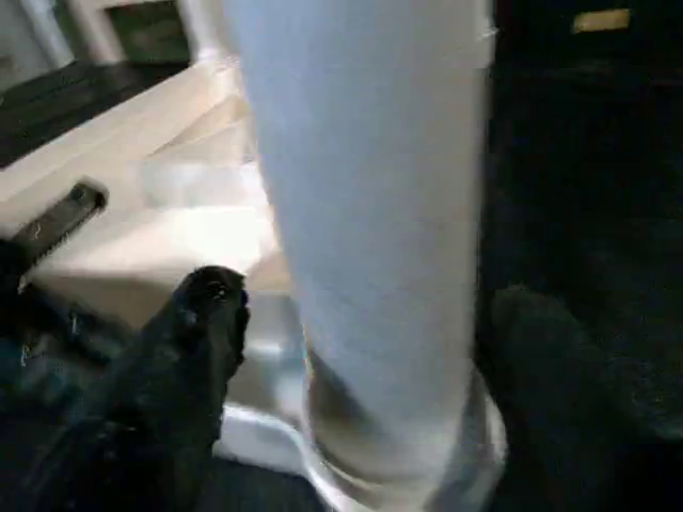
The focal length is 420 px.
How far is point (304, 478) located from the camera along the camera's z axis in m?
0.151

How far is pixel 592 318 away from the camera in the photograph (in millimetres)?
182

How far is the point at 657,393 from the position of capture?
0.149m

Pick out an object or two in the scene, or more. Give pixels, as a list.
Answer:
- leg (363, 192)
